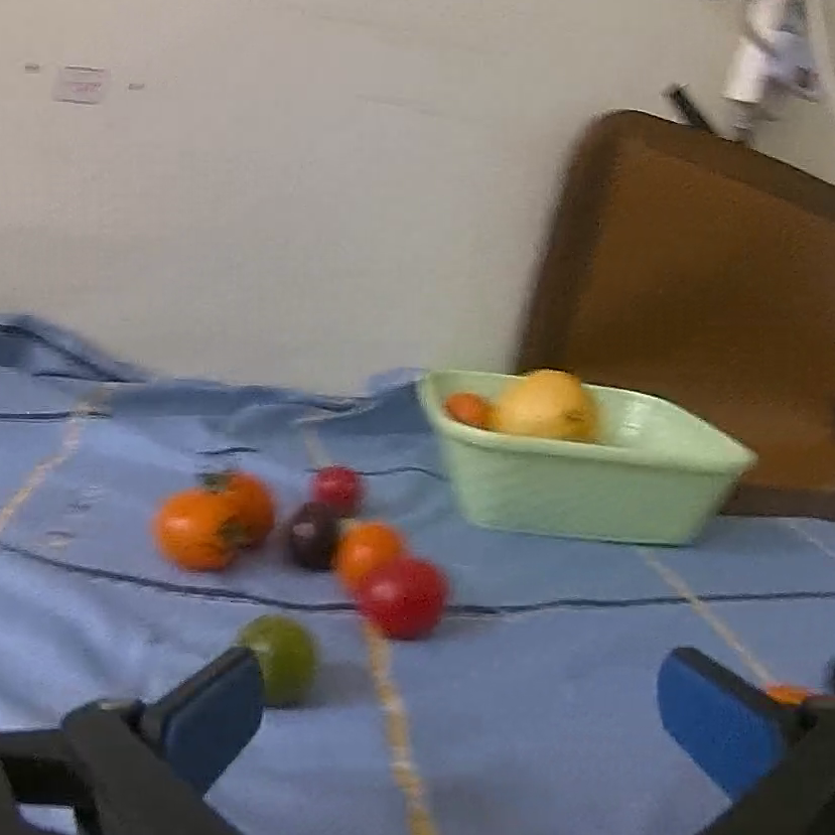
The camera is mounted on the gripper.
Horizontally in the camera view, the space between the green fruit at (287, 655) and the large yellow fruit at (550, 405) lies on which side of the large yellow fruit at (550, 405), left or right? left
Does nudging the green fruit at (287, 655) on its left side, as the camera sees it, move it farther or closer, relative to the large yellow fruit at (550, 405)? closer
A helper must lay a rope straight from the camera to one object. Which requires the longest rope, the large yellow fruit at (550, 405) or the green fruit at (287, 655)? the large yellow fruit
